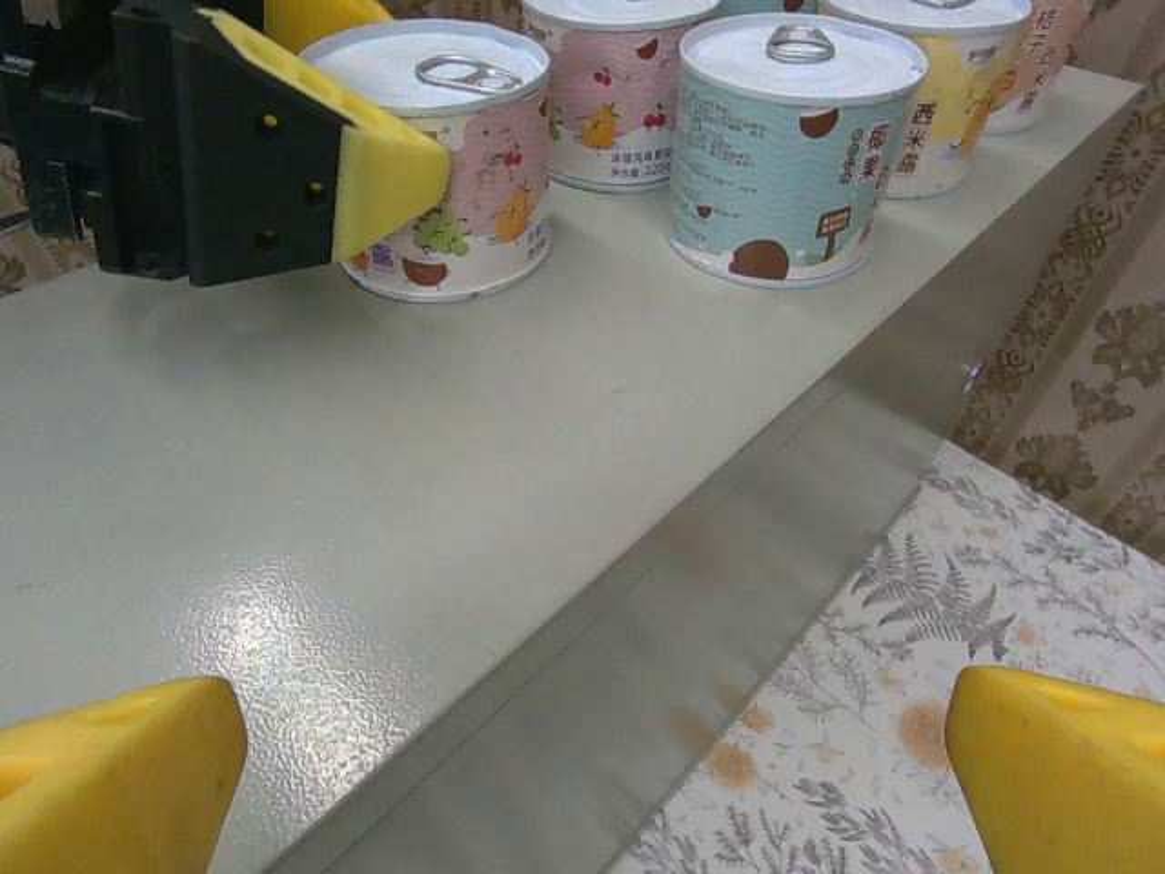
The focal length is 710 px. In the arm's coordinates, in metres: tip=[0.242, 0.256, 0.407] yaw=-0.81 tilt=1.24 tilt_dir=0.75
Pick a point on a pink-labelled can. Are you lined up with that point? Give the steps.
Pink-labelled can: pixel (612, 50)
Where the gripper would land if lowered straight down: (591, 818)
Error right in the picture: about 0.011 m
Error up in the picture: about 0.227 m
Picture right, in the arm's axes = (cos(yaw), sin(yaw)) = (cos(-0.81), sin(-0.81)) = (0.689, -0.724)
Picture up, in the arm's axes = (-sin(yaw), cos(yaw)) = (0.724, 0.689)
Move = error right * picture right + error up * picture up = 0.011 * (0.689, -0.724) + 0.227 * (0.724, 0.689) = (0.172, 0.148) m
New position = tip + move = (0.242, 0.256) + (0.172, 0.148) = (0.414, 0.404) m
Distance to move = sqrt(0.172^2 + 0.148^2) = 0.227 m
Lined up (within 0.02 m)? 0.227 >= 0.02, so no
